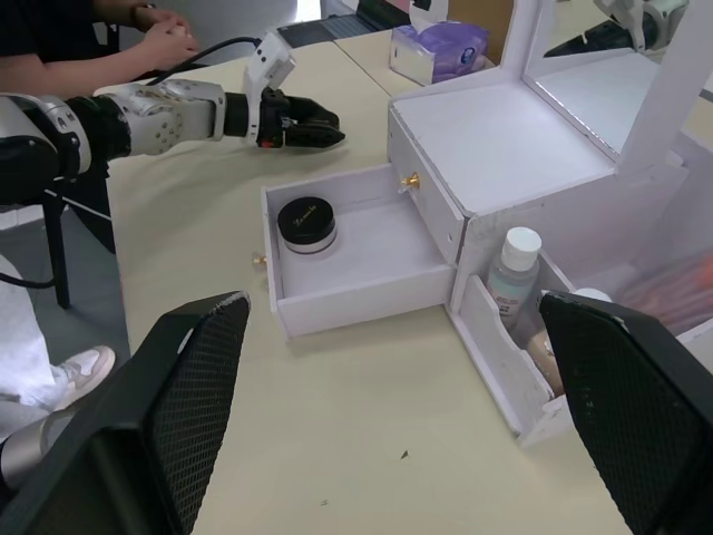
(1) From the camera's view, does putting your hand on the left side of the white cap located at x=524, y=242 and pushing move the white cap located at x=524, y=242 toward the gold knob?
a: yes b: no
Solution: b
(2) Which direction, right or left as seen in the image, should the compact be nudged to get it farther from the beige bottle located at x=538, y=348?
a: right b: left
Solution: b
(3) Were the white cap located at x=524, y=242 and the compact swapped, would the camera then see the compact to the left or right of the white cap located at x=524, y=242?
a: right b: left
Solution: a
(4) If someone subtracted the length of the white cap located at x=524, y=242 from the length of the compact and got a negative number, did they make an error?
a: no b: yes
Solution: b
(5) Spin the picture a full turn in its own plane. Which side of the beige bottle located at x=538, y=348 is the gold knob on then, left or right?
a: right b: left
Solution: b
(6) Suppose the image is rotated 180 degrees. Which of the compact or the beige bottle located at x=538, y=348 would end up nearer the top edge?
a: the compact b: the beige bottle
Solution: b
